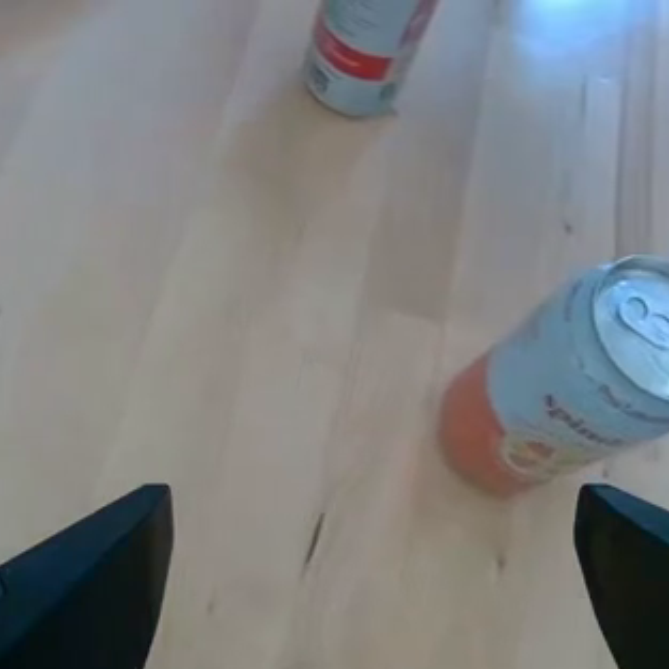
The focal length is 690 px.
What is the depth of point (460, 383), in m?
0.319
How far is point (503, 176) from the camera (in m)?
0.401
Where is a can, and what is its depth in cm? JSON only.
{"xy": [610, 366], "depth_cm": 22.5}
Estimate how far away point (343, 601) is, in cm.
30.0
